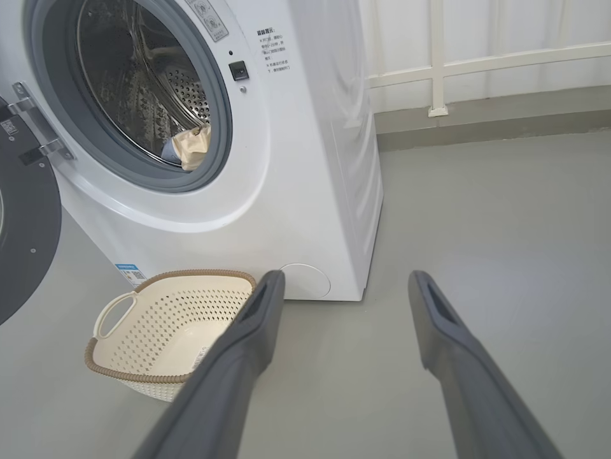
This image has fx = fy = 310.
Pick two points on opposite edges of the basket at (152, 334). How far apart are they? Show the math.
Actual size ≈ 23.6 cm
Endpoints: (118, 379), (202, 269)
Size in the image = sqrt((202 - 118)^2 + (379 - 269)^2) = 138 px
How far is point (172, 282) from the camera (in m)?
0.646
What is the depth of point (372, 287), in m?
0.666
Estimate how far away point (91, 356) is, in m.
0.518
